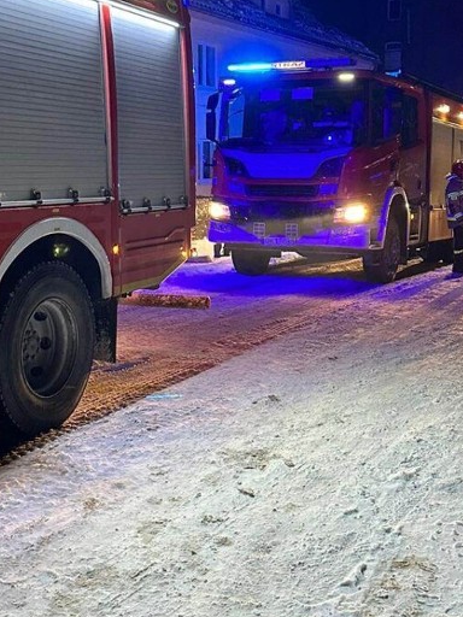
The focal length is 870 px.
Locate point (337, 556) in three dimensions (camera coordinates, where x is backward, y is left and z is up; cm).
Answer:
(-392, -46, -107)

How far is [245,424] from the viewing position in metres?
5.75

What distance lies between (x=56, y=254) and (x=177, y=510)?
194 cm

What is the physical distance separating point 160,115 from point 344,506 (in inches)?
139

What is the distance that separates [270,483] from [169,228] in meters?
2.75

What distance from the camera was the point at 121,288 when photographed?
6.16m

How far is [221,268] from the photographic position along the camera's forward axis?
14799 mm

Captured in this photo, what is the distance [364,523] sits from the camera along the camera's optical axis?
4254 millimetres

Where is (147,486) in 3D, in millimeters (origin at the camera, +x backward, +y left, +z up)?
(-4660, 442, -924)

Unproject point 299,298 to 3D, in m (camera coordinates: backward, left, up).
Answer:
(-11.38, -0.88, 0.15)

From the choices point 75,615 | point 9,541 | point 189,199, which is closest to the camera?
point 75,615

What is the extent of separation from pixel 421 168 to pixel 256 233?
3.65 meters

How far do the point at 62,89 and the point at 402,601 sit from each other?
3581mm

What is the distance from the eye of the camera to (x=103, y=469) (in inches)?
194

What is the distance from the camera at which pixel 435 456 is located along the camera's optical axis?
519 centimetres

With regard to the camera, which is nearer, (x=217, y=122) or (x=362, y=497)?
(x=362, y=497)

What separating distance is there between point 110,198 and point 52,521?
2463 mm

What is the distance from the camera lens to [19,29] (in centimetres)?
499

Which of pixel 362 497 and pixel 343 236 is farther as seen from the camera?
pixel 343 236

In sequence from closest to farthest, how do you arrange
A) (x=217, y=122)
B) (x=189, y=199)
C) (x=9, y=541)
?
(x=9, y=541)
(x=189, y=199)
(x=217, y=122)

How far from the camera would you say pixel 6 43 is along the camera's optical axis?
4.88 metres

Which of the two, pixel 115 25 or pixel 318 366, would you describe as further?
pixel 318 366

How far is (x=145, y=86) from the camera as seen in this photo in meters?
6.42
